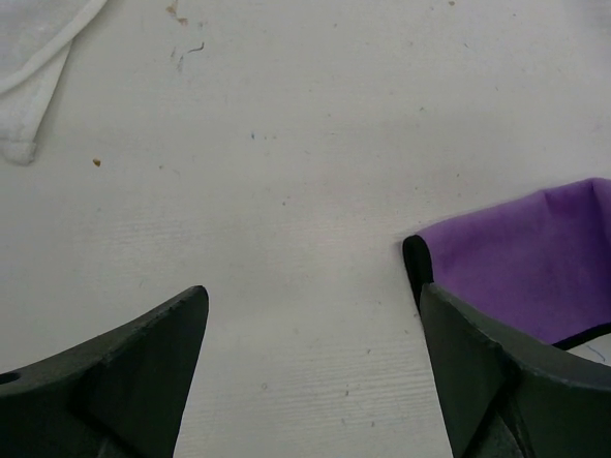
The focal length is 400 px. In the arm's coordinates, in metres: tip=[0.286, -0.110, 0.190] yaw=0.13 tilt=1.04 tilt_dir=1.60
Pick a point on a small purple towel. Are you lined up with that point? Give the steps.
Small purple towel: pixel (559, 263)
Where the gripper would land if lowered straight down: (283, 295)
Gap right in the picture ≈ 0.251 m
Gap up in the picture ≈ 0.032 m
Picture right, in the arm's axes = (cos(yaw), sin(yaw)) = (cos(0.13), sin(0.13)) = (0.992, 0.130)
Picture up, in the arm's axes = (-sin(yaw), cos(yaw)) = (-0.130, 0.992)
Move = gap right × picture right + gap up × picture up = 0.251 × (0.992, 0.130) + 0.032 × (-0.130, 0.992) = (0.245, 0.064) m
New position = tip + move = (0.286, -0.110) + (0.245, 0.064) = (0.531, -0.046) m
Distance to move = √(0.245² + 0.064²) = 0.253 m
Lined up (within 0.02 m)? 0.253 ≥ 0.02, so no
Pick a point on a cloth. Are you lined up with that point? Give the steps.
Cloth: pixel (47, 6)
Where the gripper would land if lowered straight down: (283, 295)
Gap right in the picture ≈ -0.191 m
Gap up in the picture ≈ 0.217 m
Picture right, in the arm's axes = (cos(yaw), sin(yaw)) = (cos(0.13), sin(0.13)) = (0.992, 0.130)
Picture up, in the arm's axes = (-sin(yaw), cos(yaw)) = (-0.130, 0.992)
Move = gap right × picture right + gap up × picture up = -0.191 × (0.992, 0.130) + 0.217 × (-0.130, 0.992) = (-0.218, 0.190) m
New position = tip + move = (0.286, -0.110) + (-0.218, 0.190) = (0.068, 0.080) m
Distance to move = √((-0.218)² + 0.190²) = 0.289 m
Lined up (within 0.02 m)? 0.289 ≥ 0.02, so no
